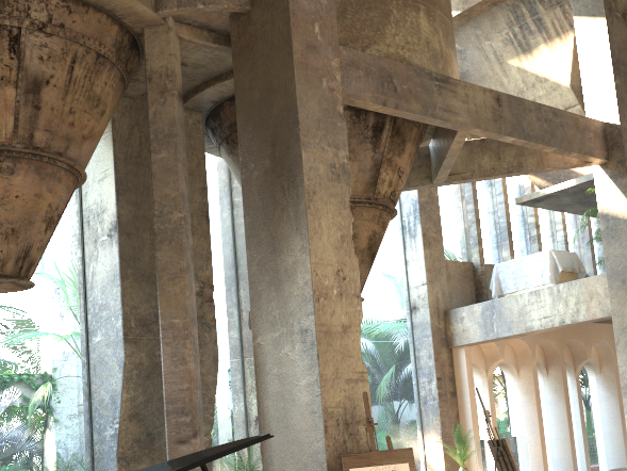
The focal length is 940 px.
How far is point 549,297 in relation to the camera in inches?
619

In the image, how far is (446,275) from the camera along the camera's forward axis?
1797 centimetres

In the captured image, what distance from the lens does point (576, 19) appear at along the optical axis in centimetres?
1536

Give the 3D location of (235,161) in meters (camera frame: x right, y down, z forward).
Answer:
(-1.06, -1.01, 13.24)

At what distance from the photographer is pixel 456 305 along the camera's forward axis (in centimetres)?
1809

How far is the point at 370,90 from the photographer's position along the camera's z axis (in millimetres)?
11564

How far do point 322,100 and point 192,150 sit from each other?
11.9 feet

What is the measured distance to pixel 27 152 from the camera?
9975mm

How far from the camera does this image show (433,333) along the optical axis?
57.1 feet

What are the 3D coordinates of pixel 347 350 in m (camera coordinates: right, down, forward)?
(0.34, 1.14, 9.24)

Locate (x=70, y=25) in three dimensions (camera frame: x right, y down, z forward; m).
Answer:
(-2.45, -2.12, 9.99)

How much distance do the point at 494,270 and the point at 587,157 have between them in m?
3.89

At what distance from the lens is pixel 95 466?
1207cm

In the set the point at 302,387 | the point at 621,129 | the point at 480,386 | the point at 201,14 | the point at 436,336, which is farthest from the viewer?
the point at 480,386

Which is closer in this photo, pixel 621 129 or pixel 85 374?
pixel 621 129

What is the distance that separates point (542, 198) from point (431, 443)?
5.35 m

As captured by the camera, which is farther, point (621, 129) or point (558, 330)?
point (558, 330)

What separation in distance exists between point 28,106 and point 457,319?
9781mm

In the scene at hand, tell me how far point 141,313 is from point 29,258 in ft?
6.51

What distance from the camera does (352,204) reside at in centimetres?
1271

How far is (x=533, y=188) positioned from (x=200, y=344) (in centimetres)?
1030

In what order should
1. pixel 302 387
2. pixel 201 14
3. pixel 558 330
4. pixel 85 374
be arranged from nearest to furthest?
pixel 302 387 < pixel 201 14 < pixel 558 330 < pixel 85 374

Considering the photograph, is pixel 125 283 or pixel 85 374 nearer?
pixel 125 283
